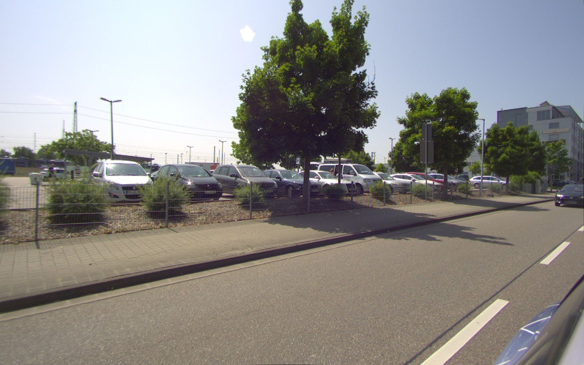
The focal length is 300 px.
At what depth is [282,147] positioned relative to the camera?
1033cm

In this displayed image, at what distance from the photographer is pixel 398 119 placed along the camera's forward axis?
831 inches

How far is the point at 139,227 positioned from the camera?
7220 mm

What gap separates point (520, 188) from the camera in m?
28.1

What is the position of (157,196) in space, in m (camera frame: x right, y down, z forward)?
(-3.60, 0.47, 8.33)

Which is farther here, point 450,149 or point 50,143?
point 50,143

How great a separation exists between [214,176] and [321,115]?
5.30m

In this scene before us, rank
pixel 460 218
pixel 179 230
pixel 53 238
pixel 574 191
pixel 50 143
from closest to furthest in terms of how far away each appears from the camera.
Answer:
pixel 53 238, pixel 179 230, pixel 460 218, pixel 574 191, pixel 50 143

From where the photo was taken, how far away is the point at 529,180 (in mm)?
31465

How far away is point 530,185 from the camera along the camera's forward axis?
30.0 metres

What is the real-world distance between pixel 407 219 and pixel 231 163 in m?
8.45

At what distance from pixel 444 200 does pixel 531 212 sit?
4.04 meters

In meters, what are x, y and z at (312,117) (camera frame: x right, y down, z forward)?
(0.84, -2.02, 10.33)

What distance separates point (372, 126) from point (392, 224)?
5687 millimetres

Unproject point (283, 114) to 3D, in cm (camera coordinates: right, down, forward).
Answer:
(-14, -205, 1003)

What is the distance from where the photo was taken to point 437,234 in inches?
326

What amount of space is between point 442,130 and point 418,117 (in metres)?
1.99

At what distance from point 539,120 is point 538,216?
284ft

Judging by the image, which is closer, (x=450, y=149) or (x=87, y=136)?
(x=450, y=149)

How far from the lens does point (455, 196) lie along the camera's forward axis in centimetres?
2021

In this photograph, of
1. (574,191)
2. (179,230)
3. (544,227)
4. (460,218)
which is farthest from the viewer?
(574,191)

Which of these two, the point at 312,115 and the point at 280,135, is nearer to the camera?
the point at 312,115

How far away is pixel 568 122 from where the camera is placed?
241 feet
